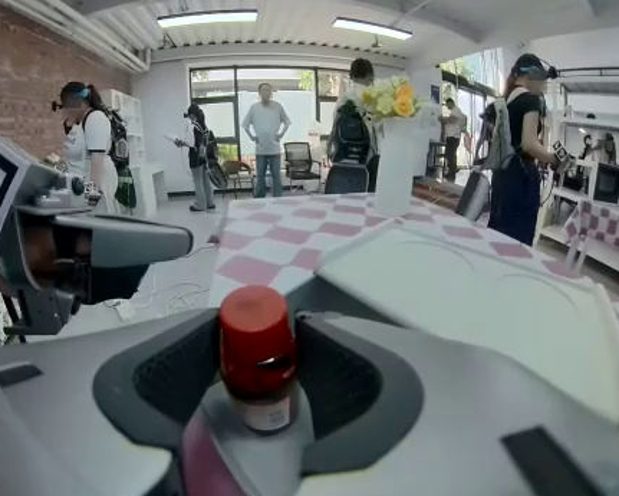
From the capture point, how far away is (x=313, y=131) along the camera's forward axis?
153.99 inches

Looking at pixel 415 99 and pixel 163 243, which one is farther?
pixel 415 99

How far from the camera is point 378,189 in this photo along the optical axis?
56.4 centimetres

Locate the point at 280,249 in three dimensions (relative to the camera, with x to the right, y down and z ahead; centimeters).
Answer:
(-4.9, 0.3, 37.9)

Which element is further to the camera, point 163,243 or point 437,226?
point 437,226

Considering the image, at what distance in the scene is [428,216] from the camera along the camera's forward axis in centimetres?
55.1

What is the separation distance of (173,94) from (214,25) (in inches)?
64.44

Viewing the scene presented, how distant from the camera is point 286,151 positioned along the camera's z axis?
361.5 cm

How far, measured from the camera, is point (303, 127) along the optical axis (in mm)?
4073

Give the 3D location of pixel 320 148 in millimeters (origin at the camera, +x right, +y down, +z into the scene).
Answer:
(288, -1935, 4060)

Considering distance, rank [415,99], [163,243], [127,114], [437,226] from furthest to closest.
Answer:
[127,114]
[437,226]
[415,99]
[163,243]

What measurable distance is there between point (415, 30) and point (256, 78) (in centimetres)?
314.0

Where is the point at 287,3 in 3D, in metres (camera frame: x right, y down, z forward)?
(-0.066, -3.215, 1.809)

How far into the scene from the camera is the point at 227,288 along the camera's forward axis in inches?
10.74

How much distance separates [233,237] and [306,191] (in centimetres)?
399.6

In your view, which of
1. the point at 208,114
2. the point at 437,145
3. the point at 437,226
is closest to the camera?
the point at 437,226

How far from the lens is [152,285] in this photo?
1.637 meters

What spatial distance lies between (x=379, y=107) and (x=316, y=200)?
1.050ft

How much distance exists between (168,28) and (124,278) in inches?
165.15

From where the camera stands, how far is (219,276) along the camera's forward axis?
0.961 ft

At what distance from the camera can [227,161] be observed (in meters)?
3.710

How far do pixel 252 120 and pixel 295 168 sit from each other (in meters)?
1.193

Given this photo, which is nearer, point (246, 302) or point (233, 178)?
point (246, 302)
